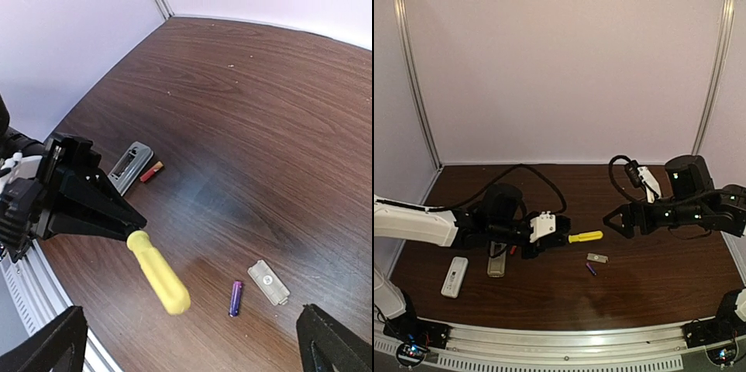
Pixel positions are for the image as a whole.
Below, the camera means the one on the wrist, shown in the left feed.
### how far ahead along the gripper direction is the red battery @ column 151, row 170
Roughly 337 millimeters

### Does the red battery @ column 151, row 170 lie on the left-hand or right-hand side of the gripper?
Left

